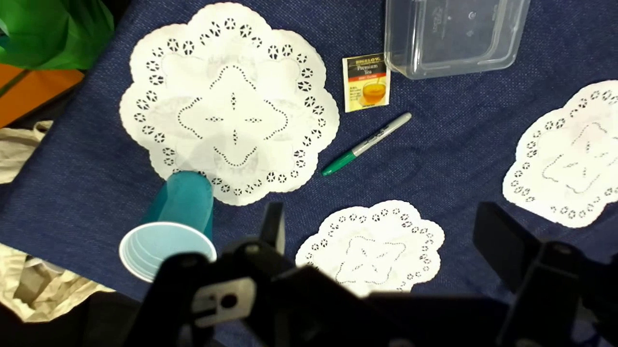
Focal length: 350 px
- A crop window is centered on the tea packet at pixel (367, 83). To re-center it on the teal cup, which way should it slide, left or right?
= left
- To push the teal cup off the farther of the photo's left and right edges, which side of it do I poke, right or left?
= left
